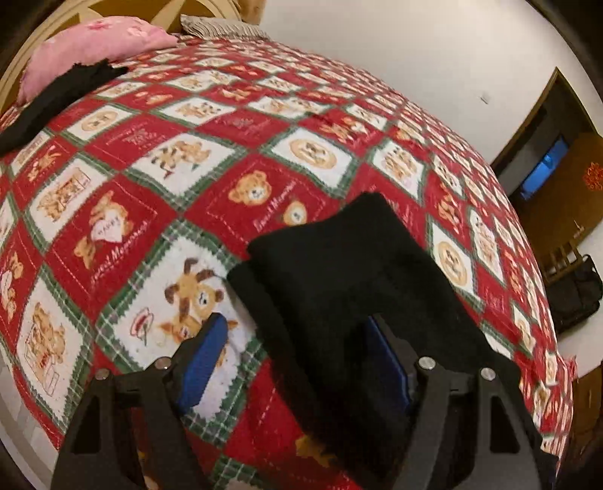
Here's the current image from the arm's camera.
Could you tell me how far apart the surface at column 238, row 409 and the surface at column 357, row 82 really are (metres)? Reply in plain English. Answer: The Euclidean distance from the surface at column 238, row 409 to the surface at column 357, row 82 measures 0.968 metres.
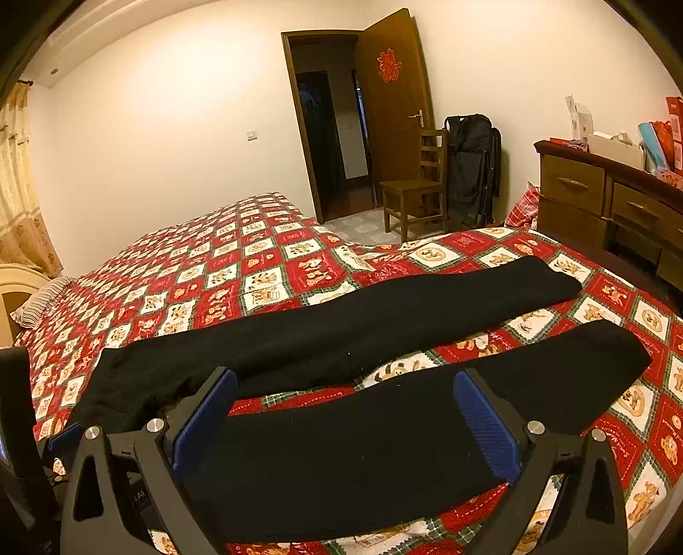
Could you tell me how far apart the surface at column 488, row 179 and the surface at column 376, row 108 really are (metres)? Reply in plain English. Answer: The Euclidean distance from the surface at column 488, row 179 to the surface at column 376, row 108 measures 1.790 metres.
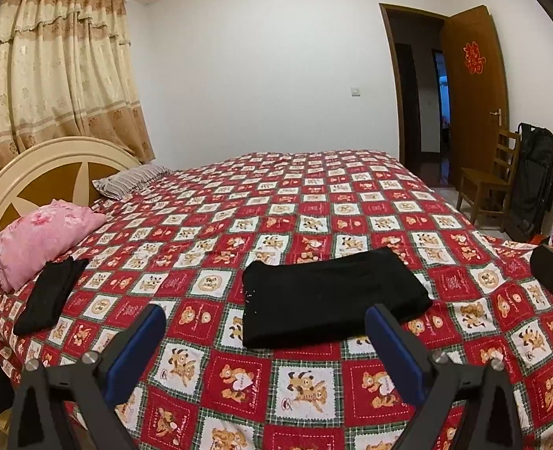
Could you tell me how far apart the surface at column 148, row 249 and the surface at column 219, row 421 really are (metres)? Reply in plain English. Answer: The Euclidean distance from the surface at column 148, row 249 to the surface at column 219, row 421 measures 0.559 metres.
